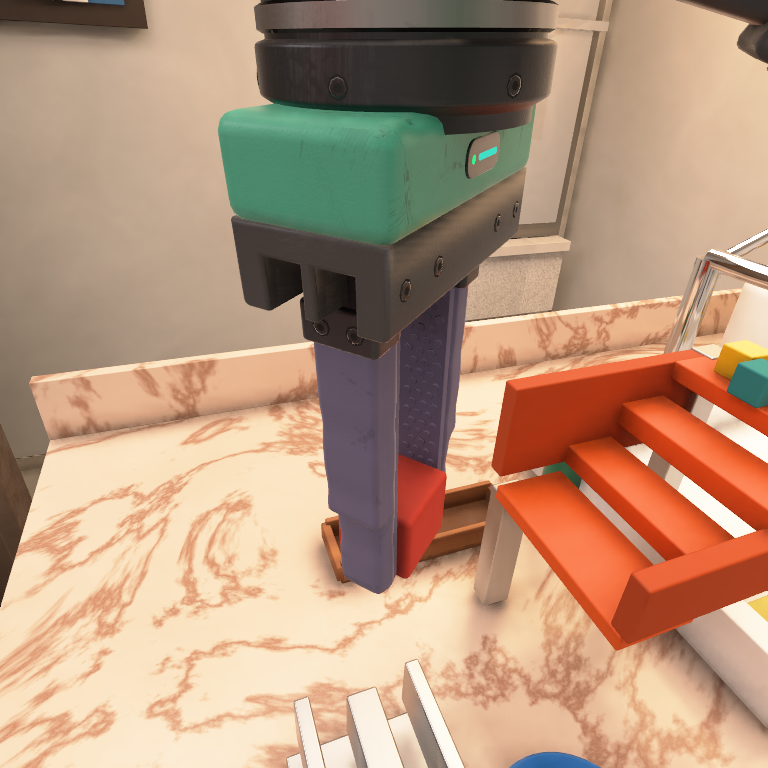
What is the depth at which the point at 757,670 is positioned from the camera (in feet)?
1.490

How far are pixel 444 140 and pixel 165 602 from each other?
22.76 inches

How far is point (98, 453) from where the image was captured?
75.1cm

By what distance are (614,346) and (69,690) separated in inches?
41.57

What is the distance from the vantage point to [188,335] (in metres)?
2.015

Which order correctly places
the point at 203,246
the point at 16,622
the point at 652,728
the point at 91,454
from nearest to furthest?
the point at 652,728, the point at 16,622, the point at 91,454, the point at 203,246

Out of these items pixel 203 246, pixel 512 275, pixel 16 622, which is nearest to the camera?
pixel 16 622

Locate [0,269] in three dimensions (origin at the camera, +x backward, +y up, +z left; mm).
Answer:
(-1691, 373, 1251)

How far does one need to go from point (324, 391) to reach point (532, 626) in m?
0.499

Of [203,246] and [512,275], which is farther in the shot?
[512,275]

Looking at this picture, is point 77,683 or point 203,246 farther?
point 203,246

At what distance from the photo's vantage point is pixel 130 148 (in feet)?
5.422

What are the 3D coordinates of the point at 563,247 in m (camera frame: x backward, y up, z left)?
(-2.169, 0.571, -0.751)

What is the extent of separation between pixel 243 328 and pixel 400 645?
1.738 m

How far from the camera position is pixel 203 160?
1740mm

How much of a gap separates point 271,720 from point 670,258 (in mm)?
1976

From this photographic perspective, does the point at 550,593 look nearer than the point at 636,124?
Yes

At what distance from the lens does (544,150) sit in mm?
2016

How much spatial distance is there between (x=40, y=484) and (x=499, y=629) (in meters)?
0.610

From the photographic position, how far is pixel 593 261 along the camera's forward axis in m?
2.245

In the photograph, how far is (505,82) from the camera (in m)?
0.093

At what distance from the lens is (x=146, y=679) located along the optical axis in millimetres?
476

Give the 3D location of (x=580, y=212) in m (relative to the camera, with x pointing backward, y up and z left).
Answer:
(-2.275, 0.752, -0.862)
